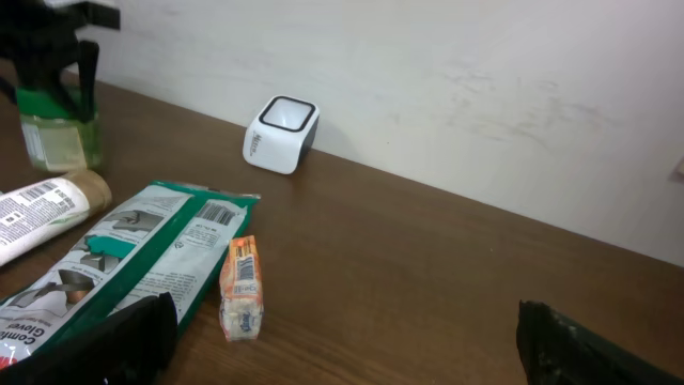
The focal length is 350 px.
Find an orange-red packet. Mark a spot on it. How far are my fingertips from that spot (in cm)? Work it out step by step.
Where the fingertips would meet: at (338, 318), depth ≈ 9.5 cm
Orange-red packet: at (241, 314), depth ≈ 26.1 cm
Forward = object depth - fingertip depth = 26.1 - 9.5 = 16.6 cm
Right of the fingertips ≈ -7.4 cm
Down from the fingertips ≈ 5.9 cm
Total distance = √(forward² + right² + down²) = √(16.6² + (-7.4)² + 5.9²) = 19.1 cm
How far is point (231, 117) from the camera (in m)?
0.691
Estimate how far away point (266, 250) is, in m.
0.384
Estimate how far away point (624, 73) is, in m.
0.480
